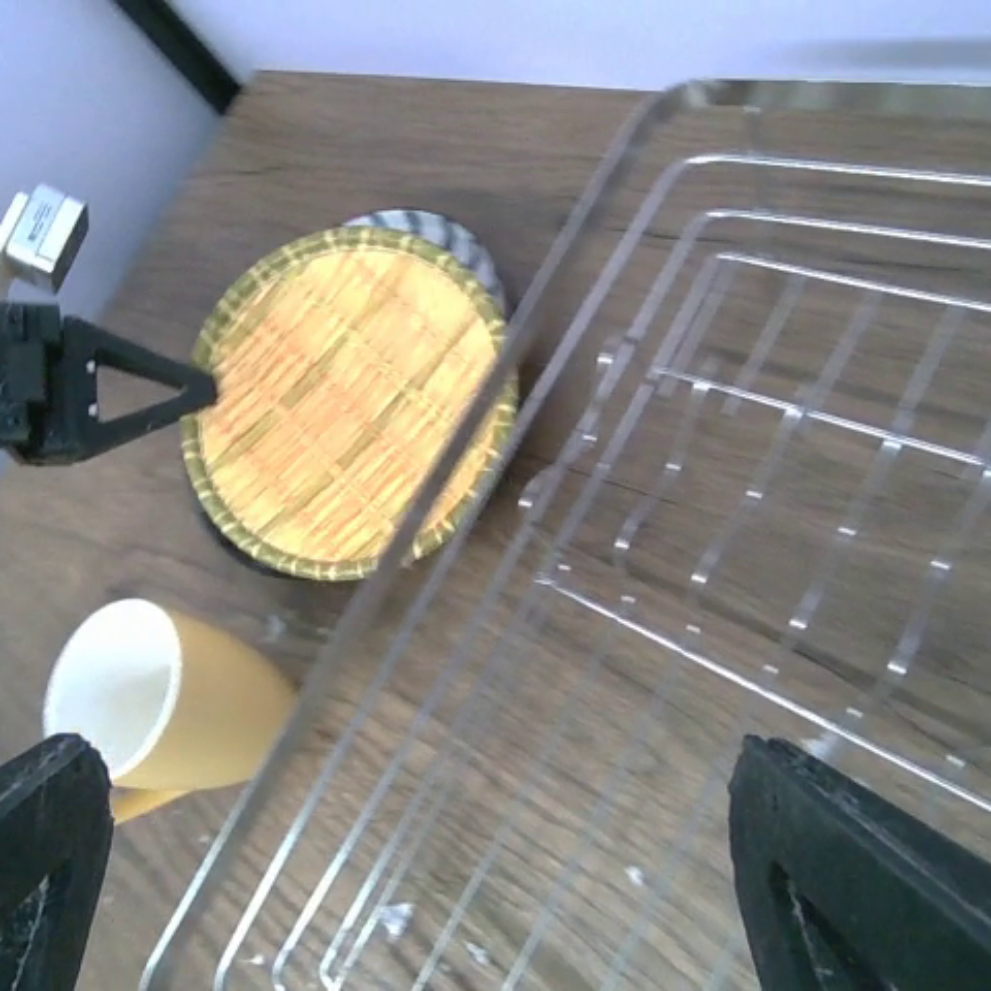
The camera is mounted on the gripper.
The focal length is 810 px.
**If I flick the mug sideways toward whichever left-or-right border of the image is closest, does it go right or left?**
Left

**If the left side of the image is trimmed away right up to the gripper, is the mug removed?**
Yes

